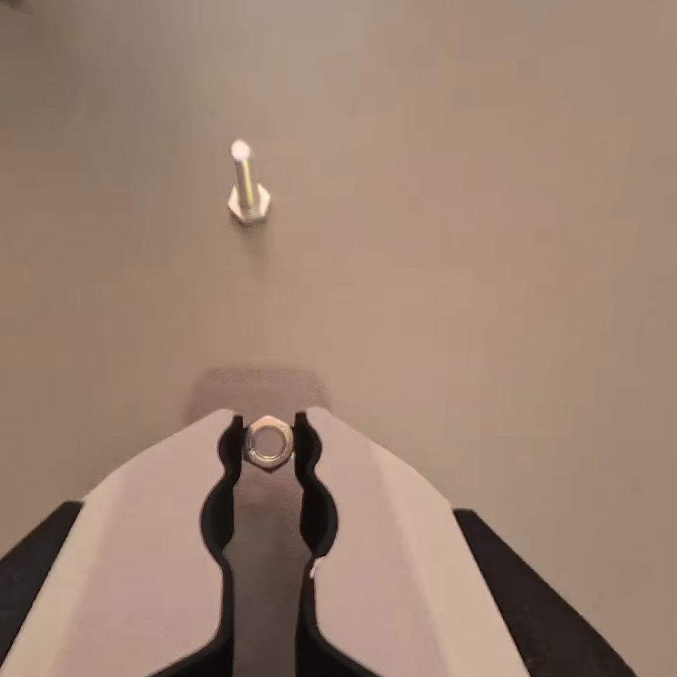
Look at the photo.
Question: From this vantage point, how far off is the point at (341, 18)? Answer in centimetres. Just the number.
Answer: 24.2

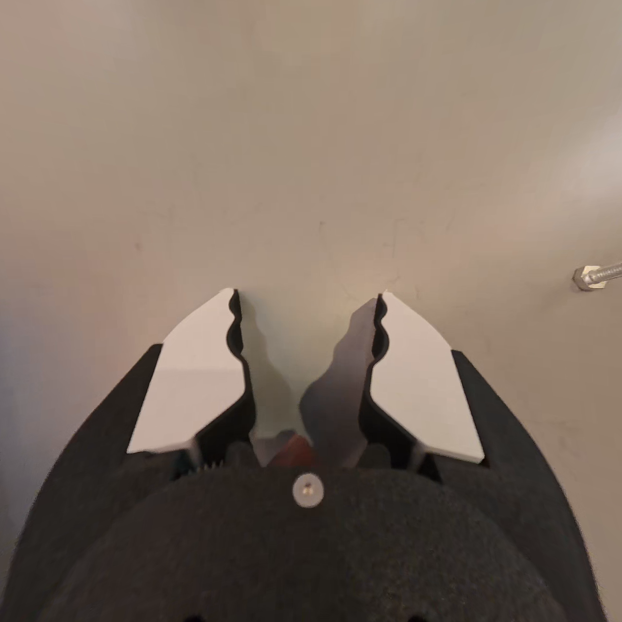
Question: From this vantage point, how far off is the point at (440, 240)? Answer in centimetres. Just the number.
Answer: 15.6

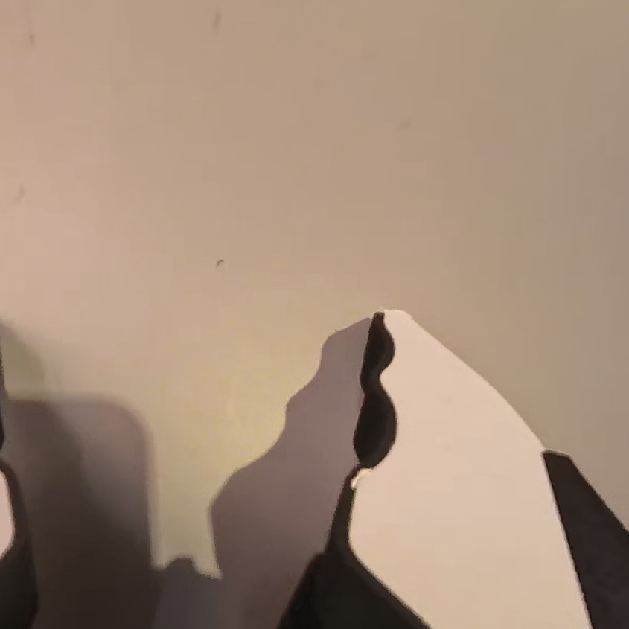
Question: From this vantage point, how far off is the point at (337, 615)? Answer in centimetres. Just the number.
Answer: 7.5

